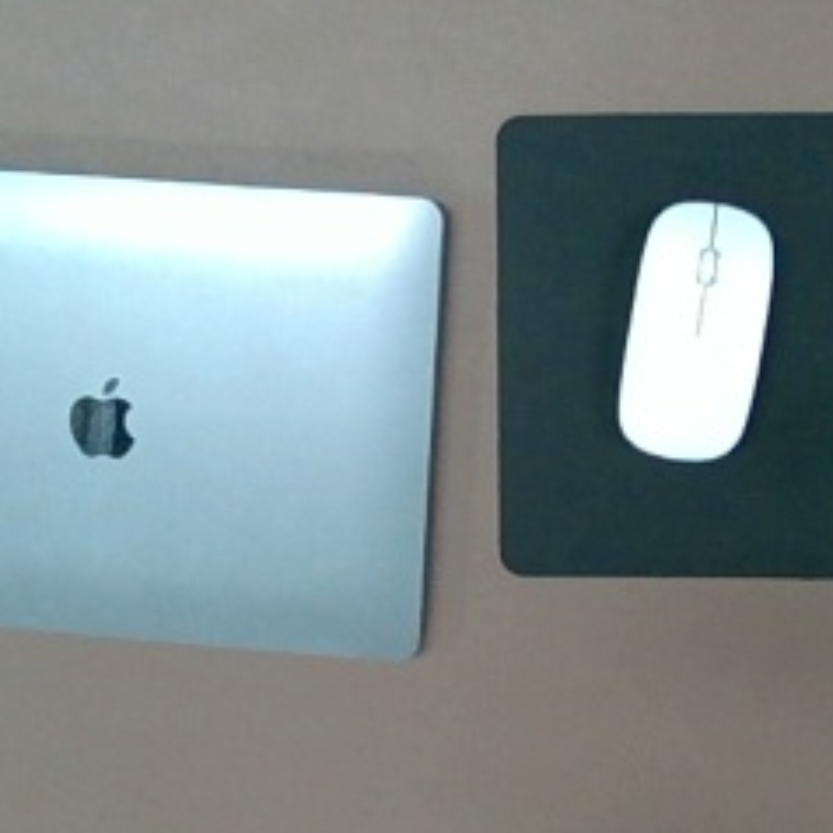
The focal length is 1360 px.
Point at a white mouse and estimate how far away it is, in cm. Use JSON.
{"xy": [712, 257], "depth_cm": 58.0}
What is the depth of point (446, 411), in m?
0.618
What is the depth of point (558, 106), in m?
0.597
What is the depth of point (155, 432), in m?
0.616
